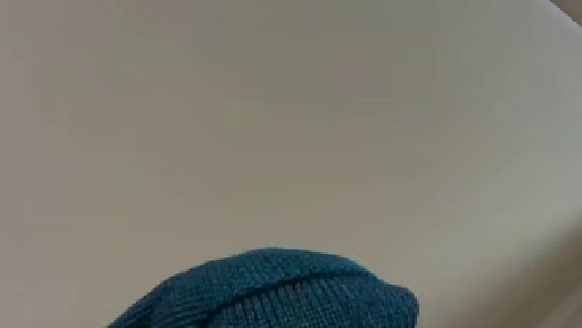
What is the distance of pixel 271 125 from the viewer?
0.525m

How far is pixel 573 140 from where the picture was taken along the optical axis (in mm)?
680

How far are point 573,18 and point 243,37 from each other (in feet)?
1.242

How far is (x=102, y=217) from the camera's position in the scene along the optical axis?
0.524m

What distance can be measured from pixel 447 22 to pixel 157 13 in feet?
0.928

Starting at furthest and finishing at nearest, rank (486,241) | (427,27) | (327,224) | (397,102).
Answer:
1. (486,241)
2. (327,224)
3. (397,102)
4. (427,27)

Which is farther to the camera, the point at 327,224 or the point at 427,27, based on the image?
the point at 327,224

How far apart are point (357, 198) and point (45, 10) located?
373 millimetres

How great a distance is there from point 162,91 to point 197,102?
33 millimetres

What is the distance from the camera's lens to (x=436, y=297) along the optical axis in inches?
30.80

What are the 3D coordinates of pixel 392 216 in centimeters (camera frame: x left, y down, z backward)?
(-13.1, 6.7, -65.0)

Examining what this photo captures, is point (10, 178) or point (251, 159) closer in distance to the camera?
point (10, 178)

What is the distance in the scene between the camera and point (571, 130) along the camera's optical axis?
26.31 inches

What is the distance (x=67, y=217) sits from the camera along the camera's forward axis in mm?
512

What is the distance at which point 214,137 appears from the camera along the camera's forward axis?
0.513 m

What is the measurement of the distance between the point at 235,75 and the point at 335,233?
251 mm

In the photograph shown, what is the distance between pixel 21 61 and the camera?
16.63 inches

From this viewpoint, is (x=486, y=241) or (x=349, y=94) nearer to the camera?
(x=349, y=94)

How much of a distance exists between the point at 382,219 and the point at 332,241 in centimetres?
7.1

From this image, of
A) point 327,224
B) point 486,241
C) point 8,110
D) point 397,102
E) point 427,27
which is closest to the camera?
point 8,110

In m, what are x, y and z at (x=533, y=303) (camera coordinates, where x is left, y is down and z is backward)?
(-0.437, 0.251, -0.885)

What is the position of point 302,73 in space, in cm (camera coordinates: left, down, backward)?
(-1.2, -8.7, -50.3)

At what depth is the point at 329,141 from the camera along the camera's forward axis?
557 mm
